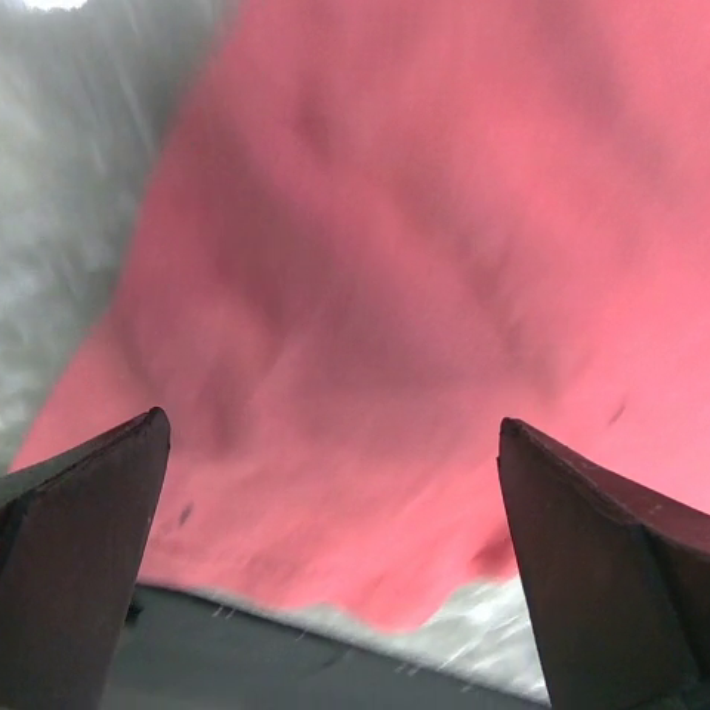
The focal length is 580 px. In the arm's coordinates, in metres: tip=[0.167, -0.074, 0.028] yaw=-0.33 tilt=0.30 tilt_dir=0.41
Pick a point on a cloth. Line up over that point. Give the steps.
Cloth: pixel (434, 221)
Where the gripper would land: (316, 367)
Offset right in the image ≈ 0.032 m
Offset up in the image ≈ 0.044 m
Image right, in the arm's axes = (cos(yaw), sin(yaw)) = (cos(-0.33), sin(-0.33)) = (0.946, -0.324)
Image up, in the arm's axes = (-sin(yaw), cos(yaw)) = (0.324, 0.946)
Move = offset right × image right + offset up × image up = 0.032 × (0.946, -0.324) + 0.044 × (0.324, 0.946) = (0.045, 0.031) m
New position = tip + move = (0.167, -0.074) + (0.045, 0.031) = (0.212, -0.043) m
Length of the move = √(0.045² + 0.031²) = 0.055 m
Already lined up (within 0.02 m)? 0.055 ≥ 0.02, so no
